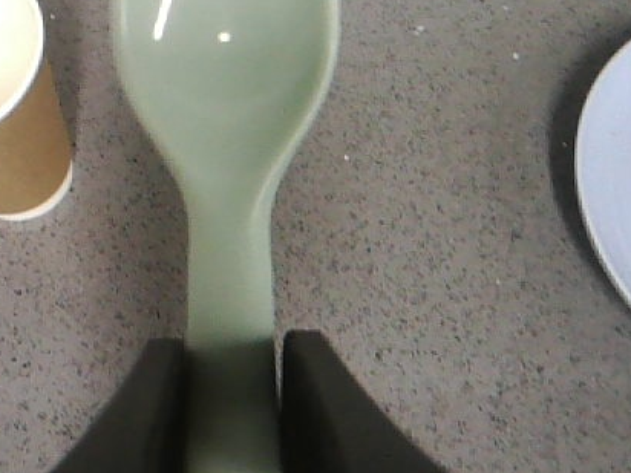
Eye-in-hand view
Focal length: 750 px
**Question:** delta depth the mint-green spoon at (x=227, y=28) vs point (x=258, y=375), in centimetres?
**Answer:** about 5cm

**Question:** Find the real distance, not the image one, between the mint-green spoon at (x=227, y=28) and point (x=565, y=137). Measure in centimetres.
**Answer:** about 33cm

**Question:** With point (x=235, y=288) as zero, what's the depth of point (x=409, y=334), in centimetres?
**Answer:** about 28cm

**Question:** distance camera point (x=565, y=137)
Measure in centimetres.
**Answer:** about 45cm

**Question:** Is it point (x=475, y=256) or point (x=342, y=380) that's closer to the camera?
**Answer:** point (x=342, y=380)

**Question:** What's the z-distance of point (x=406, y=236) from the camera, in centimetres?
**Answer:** about 42cm

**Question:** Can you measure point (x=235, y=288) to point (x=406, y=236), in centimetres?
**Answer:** about 30cm

